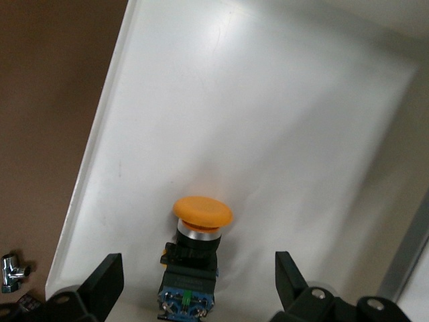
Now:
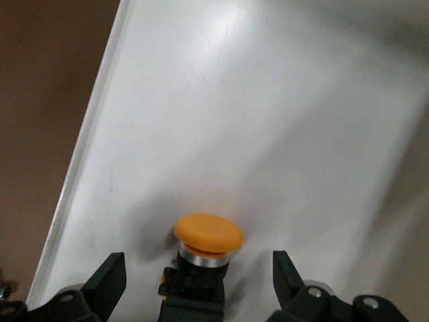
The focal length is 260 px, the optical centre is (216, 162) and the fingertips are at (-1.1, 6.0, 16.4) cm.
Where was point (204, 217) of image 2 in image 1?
[200, 199]
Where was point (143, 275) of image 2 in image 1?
[147, 248]
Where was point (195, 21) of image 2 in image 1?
[191, 26]
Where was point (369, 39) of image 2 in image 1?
[363, 46]
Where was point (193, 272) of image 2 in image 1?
[189, 244]
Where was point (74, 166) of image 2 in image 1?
[87, 154]
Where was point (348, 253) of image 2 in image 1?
[329, 233]
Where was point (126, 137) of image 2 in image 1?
[132, 130]
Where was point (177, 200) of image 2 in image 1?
[177, 184]
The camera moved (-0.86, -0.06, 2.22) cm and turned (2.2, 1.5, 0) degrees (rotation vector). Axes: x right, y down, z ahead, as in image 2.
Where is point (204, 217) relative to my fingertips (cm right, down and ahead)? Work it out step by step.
In image 1: (200, 199)
Lens distortion: small
With the camera's turn undone = (200, 199) rotated by (-2.2, -1.5, 0) degrees = (193, 209)
Parallax in x = 193 - 204 = -11 px
Pixels from centre = 193 - 216 = -23 px
Depth = (focal length * move right - pixels from centre * move ahead) / parallax = (260 * (-0.86) - (-23) * 2.22) / (-11) = (-223.6 - (-51.06)) / (-11) = -172.54 / (-11) = 15.7 cm
Right of the camera = (x - centre x) * depth / focal length = (204 - 216) * 15.7 / 260 = -0.7 cm
Down from the camera = (y - centre y) * depth / focal length = (217 - 162) * 15.7 / 260 = 3.3 cm
Offset = (right, down, depth) - fingertips = (-0.7, 3.3, 15.7) - (-1.1, 6.0, 16.4) = (0.4, -2.7, -0.7) cm
Between the fingers? no
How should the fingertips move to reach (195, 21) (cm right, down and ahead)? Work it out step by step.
In image 1: (191, 26)
Lens distortion: small
With the camera's turn undone = (191, 26) rotated by (-2.2, -1.5, 0) degrees = (185, 38)
Parallax in y = 38 - 21 = 17 px
Pixels from centre = 38 - 162 = -124 px
Depth = (focal length * move down - pixels from centre * move ahead) / parallax = (260 * (-0.06) - (-124) * 2.22) / 17 = (-15.6 - (-275.28)) / 17 = 259.68 / 17 = 15.3 cm
Right of the camera = (x - centre x) * depth / focal length = (195 - 216) * 15.3 / 260 = -1.2 cm
Down from the camera = (y - centre y) * depth / focal length = (21 - 162) * 15.3 / 260 = -8.3 cm
Offset = (right, down, depth) - fingertips = (-1.2, -8.3, 15.3) - (-1.1, 6.0, 16.4) = (-0.1, -14.3, -1.1) cm
Between the fingers? no
